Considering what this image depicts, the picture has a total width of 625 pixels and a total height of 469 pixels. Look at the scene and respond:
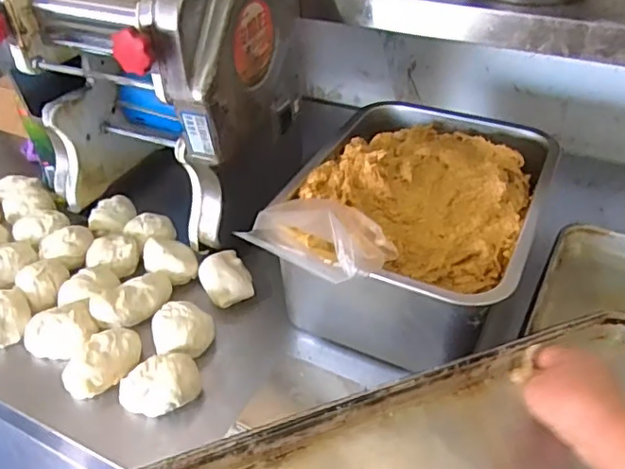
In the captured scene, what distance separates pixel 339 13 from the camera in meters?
0.767

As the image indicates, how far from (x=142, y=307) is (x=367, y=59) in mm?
663

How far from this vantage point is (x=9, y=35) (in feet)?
2.159

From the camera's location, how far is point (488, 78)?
1028 mm

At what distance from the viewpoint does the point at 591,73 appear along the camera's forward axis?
93.2 cm

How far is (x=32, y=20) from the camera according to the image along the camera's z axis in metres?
0.678

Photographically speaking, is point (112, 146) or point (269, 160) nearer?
point (269, 160)

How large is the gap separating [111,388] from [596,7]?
0.704 meters

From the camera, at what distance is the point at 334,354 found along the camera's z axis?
2.159 ft

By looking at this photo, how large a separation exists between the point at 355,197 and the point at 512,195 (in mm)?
175

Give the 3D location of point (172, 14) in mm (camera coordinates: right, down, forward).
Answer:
(-138, -216, 560)

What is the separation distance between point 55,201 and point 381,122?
0.501 meters

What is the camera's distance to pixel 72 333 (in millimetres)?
647

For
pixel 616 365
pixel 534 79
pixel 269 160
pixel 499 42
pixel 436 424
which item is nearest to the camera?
pixel 436 424

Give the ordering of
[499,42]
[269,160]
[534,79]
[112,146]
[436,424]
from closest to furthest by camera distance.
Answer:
1. [436,424]
2. [499,42]
3. [269,160]
4. [112,146]
5. [534,79]

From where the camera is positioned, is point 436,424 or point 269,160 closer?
point 436,424

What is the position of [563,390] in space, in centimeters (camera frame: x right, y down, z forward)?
(18.4, 11.5, 42.8)

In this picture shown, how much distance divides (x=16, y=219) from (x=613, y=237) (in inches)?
31.39

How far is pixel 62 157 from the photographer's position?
0.814m

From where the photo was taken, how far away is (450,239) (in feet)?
1.993

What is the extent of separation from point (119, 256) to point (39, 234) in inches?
5.71

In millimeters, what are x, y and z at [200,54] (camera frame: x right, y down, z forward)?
(-116, -187, 591)

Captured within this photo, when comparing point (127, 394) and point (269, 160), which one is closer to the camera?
point (127, 394)
